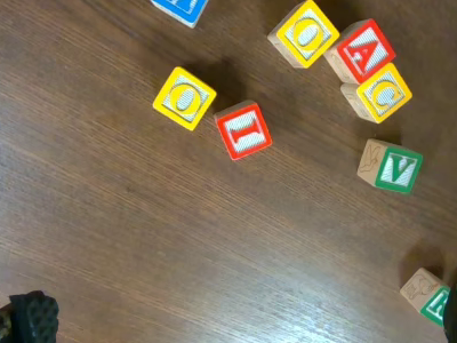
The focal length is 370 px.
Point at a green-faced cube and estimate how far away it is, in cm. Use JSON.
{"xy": [431, 296], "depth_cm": 31.8}
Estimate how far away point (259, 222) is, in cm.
29.8
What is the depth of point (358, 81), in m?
0.243
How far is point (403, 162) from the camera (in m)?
0.263
